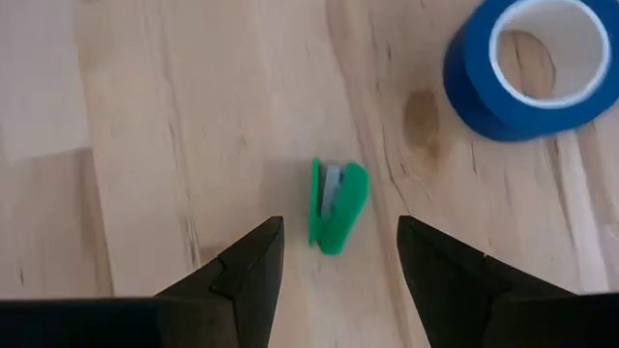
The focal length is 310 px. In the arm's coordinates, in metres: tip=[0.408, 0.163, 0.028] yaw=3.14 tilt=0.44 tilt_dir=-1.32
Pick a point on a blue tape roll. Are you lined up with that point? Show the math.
Blue tape roll: pixel (504, 119)
Going straight down, the gripper lands at: (347, 223)
Gap right in the image ≈ 0.059 m
Gap up in the image ≈ 0.040 m
Image right, in the arm's axes = (cos(yaw), sin(yaw)) = (cos(3.14), sin(3.14)) = (-1.000, 0.002)
Image up, in the arm's axes = (-sin(yaw), cos(yaw)) = (-0.002, -1.000)
Move = gap right · image right + gap up · image up = 0.059 · (-1.000, 0.002) + 0.040 · (-0.002, -1.000) = (-0.059, -0.040) m
Target = tip + move = (0.408, 0.163) + (-0.059, -0.040) = (0.349, 0.123) m
Length of the move = √((-0.059)² + (-0.040)²) = 0.071 m
Lined up (within 0.02 m)? 0.071 ≥ 0.02, so no
